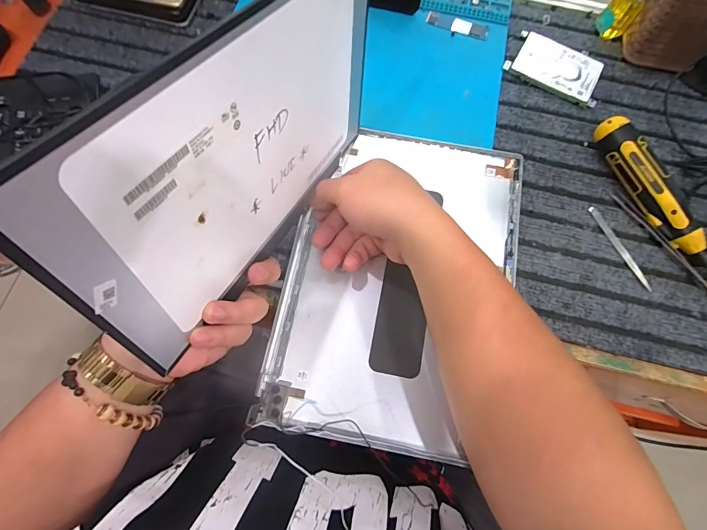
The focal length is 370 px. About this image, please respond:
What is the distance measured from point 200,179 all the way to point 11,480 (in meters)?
0.248

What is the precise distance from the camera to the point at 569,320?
0.367 meters

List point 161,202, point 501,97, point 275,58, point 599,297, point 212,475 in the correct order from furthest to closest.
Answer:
point 501,97
point 599,297
point 212,475
point 275,58
point 161,202

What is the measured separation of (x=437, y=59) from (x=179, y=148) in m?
0.382

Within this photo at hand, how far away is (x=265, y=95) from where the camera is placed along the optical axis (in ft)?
0.770

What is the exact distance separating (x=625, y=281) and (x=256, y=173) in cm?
37.0

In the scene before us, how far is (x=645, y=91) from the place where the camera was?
45.2 cm

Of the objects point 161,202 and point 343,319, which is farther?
point 343,319

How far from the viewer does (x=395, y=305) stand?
0.365 metres

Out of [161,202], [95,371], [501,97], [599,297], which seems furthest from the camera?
[501,97]

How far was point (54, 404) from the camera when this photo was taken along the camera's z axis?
0.849 ft

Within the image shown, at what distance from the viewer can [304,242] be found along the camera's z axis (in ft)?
1.254

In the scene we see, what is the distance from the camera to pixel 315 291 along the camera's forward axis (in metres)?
0.371

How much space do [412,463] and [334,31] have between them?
1.355ft

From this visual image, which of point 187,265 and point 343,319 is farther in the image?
point 343,319

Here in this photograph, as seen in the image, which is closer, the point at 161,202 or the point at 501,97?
the point at 161,202

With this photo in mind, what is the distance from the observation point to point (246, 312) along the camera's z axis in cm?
29.5

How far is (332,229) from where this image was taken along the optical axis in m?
0.369

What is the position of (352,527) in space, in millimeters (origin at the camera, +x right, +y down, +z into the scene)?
(-1, 204, 289)

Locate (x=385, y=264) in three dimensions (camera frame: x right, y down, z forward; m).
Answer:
(0.033, 0.000, 0.382)

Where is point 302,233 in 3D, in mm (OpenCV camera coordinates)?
(-52, -33, 381)

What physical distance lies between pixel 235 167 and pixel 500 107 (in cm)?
34.0

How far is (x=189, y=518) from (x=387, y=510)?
0.154 meters
